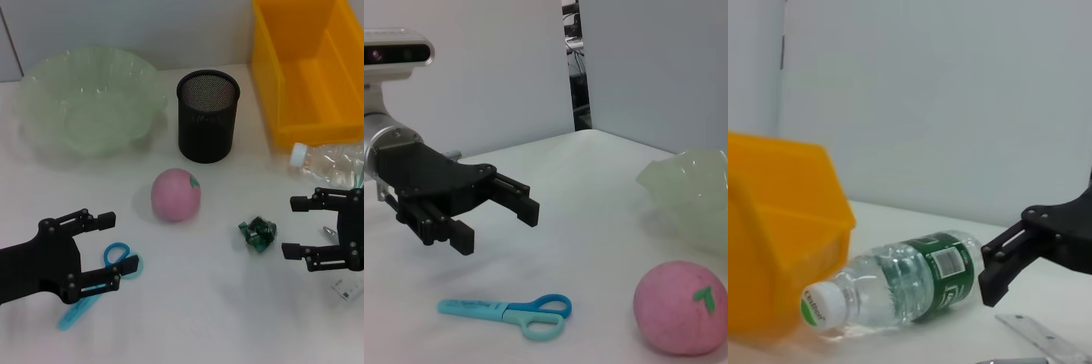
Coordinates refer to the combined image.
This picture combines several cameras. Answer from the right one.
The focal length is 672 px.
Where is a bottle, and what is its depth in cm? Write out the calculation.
Location: (897, 282)
Edge pixels: (881, 246), (902, 326)
Apparent size = √((902 - 881)² + (326 - 246)²) = 83 px
True size ≈ 6.1 cm
Depth = focal length × true size / apparent size = 672 × 6.1 / 83 = 49.4 cm
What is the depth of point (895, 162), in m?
0.87
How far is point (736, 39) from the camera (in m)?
0.77
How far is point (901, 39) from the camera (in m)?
0.83
